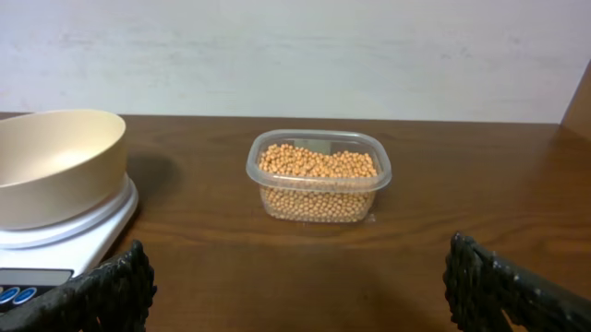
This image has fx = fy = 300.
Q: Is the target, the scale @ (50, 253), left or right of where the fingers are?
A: left
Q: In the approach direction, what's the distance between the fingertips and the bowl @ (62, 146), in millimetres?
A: approximately 269 millimetres
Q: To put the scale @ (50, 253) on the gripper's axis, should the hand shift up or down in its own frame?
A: down
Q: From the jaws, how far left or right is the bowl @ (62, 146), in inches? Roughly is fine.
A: left by 11 inches
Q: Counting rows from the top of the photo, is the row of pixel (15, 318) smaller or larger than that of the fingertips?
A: larger
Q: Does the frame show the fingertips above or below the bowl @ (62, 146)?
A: below
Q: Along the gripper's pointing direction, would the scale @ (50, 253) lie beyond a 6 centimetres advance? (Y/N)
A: Y
